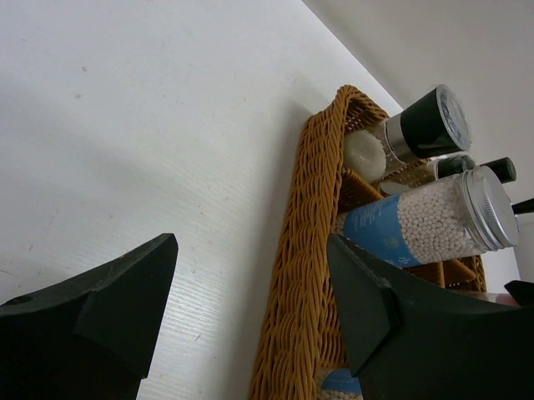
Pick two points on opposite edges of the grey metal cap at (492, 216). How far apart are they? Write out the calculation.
Actual size ≈ 5.4 cm
Edge pixels: (476, 168), (504, 248)
Size in the image = √((504 − 476)² + (248 − 168)²) = 85 px
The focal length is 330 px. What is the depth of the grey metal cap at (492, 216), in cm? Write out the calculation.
Depth = focal length × actual size / size in the image = 330 × 5.4 / 85 = 21.0 cm
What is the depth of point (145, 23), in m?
0.28
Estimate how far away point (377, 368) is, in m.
0.09
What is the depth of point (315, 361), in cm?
20.1
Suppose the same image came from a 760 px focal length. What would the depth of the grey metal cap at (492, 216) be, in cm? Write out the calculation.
Depth = focal length × actual size / size in the image = 760 × 5.4 / 85 = 48.3 cm
